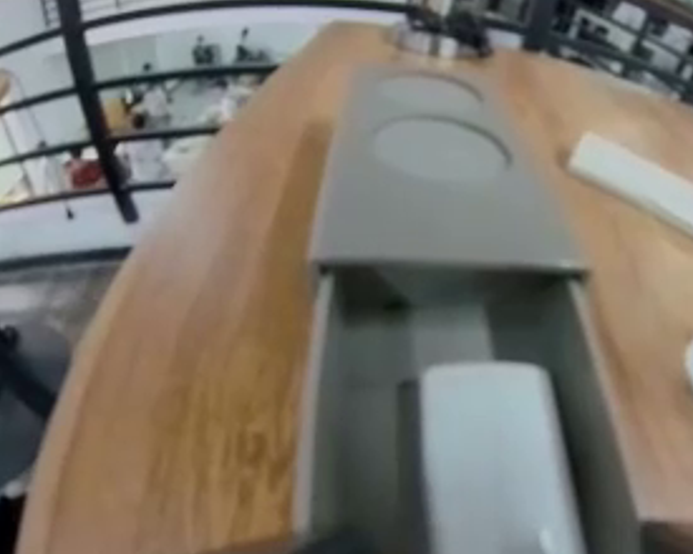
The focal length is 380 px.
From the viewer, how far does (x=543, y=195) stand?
0.175 meters

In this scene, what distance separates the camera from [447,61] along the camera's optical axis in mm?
555

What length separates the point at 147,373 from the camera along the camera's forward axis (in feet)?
0.649

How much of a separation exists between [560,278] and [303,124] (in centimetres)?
30.4

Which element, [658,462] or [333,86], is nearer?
[658,462]

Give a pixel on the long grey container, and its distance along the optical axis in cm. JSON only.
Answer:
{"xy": [437, 210], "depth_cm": 16.6}

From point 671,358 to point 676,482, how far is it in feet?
0.286

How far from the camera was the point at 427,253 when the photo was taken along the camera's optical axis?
0.147 meters

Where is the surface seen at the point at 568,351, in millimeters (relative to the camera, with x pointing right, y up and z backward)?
(87, -29, -132)

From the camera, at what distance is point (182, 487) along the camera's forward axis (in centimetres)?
15.8

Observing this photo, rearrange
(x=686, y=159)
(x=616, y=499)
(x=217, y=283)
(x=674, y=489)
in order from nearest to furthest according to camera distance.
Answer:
(x=616, y=499)
(x=674, y=489)
(x=217, y=283)
(x=686, y=159)

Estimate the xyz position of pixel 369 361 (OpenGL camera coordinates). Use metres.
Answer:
(0.010, -0.040, -0.181)

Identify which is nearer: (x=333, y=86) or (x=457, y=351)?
(x=457, y=351)

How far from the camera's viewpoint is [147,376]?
0.646ft

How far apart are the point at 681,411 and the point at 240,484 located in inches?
9.32

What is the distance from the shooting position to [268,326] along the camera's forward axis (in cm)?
21.4

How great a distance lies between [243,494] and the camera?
15.3 centimetres

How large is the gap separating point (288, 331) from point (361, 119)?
0.426 feet
